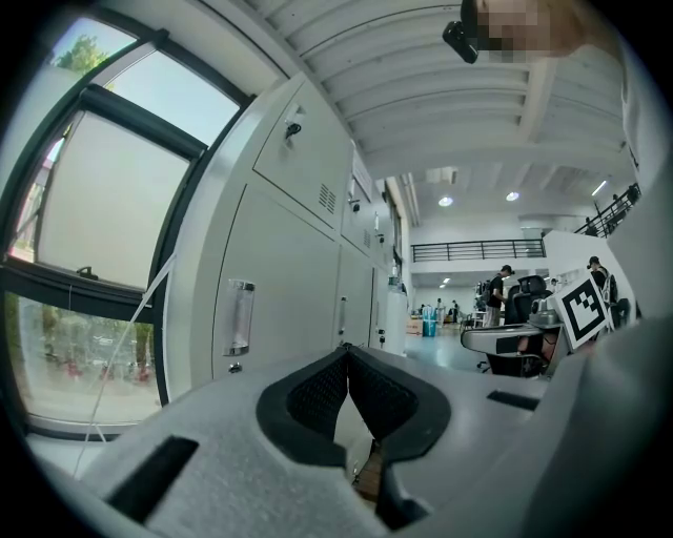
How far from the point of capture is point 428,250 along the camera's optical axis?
210.22 inches

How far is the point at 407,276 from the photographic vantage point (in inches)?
192.89

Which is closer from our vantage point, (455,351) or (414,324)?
(455,351)

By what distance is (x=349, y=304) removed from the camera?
0.488 m

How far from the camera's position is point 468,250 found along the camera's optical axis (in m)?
4.781

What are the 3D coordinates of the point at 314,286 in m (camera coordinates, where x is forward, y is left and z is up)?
(0.347, 0.058, -0.039)

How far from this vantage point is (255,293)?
223 mm

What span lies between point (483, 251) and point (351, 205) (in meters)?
6.426

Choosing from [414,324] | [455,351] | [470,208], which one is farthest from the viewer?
[470,208]

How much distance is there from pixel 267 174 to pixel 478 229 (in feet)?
22.124

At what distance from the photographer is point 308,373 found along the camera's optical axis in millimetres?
73

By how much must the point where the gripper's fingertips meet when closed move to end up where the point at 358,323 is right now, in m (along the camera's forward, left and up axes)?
(0.430, -0.051, -0.137)

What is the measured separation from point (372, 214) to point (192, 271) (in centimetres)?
70.7

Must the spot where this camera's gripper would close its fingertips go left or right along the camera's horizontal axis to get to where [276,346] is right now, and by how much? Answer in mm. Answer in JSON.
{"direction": "left", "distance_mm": 121}

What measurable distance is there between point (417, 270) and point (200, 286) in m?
5.971

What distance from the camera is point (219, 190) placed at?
181mm

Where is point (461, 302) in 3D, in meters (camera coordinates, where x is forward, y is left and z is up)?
(4.634, -4.093, -1.137)

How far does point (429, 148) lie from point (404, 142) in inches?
11.33

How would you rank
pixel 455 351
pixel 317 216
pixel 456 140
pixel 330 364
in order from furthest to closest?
pixel 455 351 > pixel 456 140 > pixel 317 216 > pixel 330 364

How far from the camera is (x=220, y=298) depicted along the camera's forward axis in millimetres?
177

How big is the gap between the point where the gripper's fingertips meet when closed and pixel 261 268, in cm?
19.0

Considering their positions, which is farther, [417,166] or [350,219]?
[417,166]

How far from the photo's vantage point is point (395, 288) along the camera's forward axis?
1.076m

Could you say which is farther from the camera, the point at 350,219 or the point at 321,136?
the point at 350,219

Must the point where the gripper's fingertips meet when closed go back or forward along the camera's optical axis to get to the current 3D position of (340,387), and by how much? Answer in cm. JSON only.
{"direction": "back", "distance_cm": 1.8}

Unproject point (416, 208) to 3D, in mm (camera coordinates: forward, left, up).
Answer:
(5268, -2751, 2201)

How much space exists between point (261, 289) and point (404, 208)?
233.96 inches
